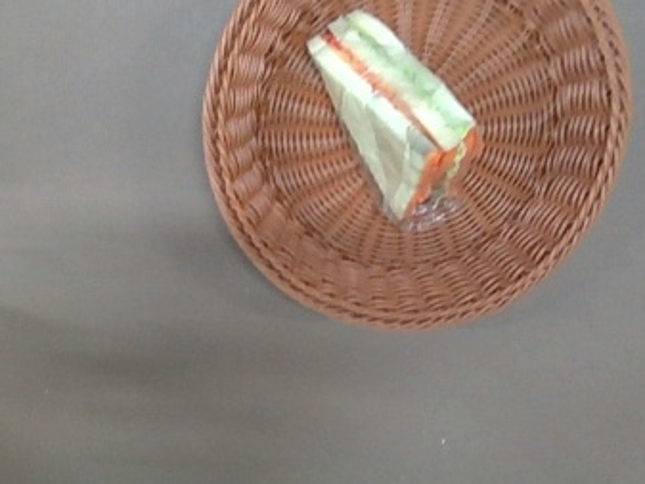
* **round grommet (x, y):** not in view
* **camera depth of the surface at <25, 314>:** 24.0 inches
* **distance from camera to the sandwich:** 18.8 inches
